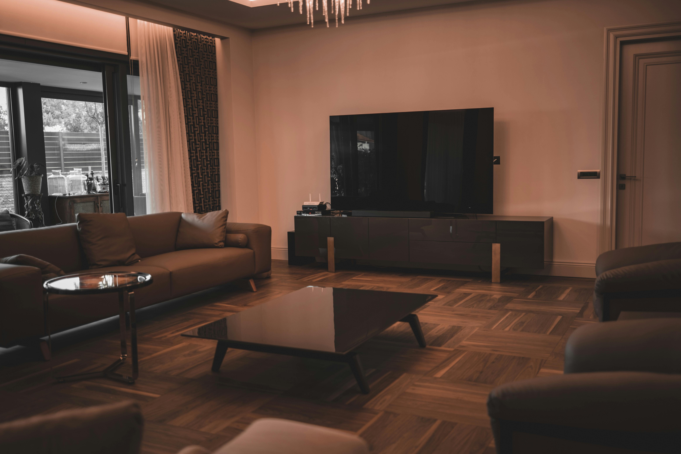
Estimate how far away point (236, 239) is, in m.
4.750
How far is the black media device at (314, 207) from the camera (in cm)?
584.4
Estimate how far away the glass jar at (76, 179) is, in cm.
516.4
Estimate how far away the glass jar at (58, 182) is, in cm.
503.5
